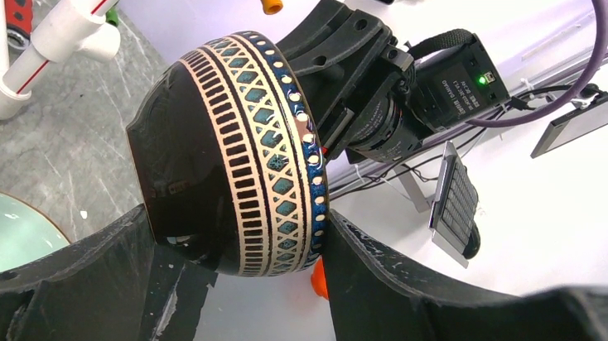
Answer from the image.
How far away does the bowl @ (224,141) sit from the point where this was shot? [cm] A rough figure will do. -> 12 centimetres
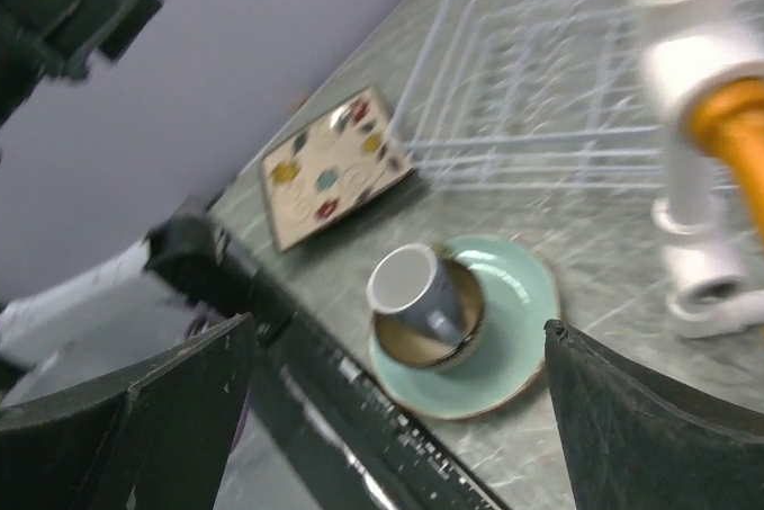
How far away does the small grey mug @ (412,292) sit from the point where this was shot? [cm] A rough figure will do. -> 43 centimetres
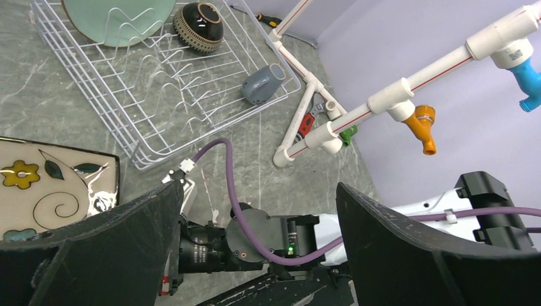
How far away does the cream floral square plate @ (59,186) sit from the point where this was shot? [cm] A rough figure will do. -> 34 centimetres
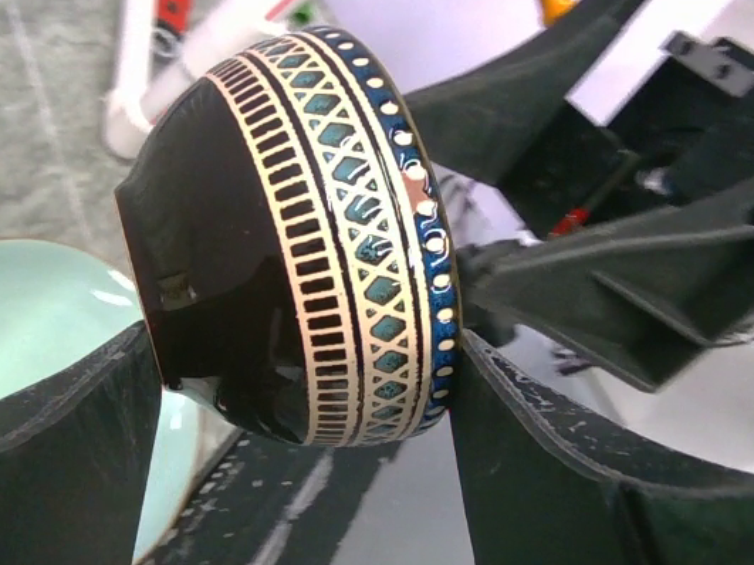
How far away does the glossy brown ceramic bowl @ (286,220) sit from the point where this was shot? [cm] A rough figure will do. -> 12 centimetres
